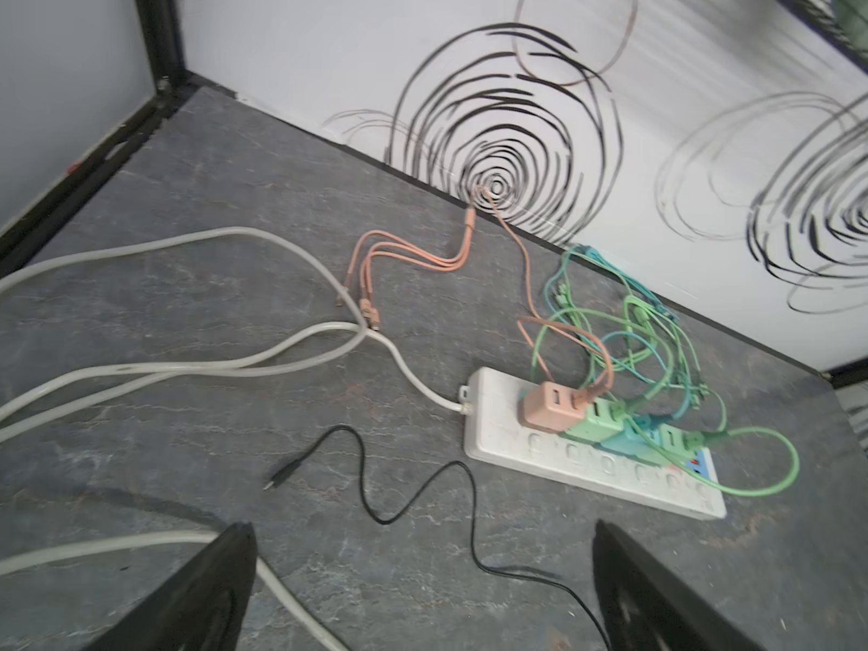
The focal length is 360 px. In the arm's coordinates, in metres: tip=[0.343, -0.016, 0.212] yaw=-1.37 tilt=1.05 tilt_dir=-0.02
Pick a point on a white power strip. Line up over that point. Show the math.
White power strip: pixel (506, 444)
Going straight down, the gripper lands at: (316, 559)
Gap right in the image ~ 0.150 m
Gap up in the image ~ 0.083 m
Image right, in the arm's axes = (cos(yaw), sin(yaw)) = (cos(-1.37), sin(-1.37)) = (0.199, -0.980)
Image up, in the arm's axes = (-sin(yaw), cos(yaw)) = (0.980, 0.199)
Move = gap right * image right + gap up * image up = 0.150 * (0.199, -0.980) + 0.083 * (0.980, 0.199) = (0.111, -0.130) m
Target = tip + move = (0.343, -0.016) + (0.111, -0.130) = (0.454, -0.146) m
Length of the move = sqrt(0.111**2 + (-0.130)**2) = 0.171 m
Lined up before the move (within 0.02 m)? 0.171 >= 0.02, so no
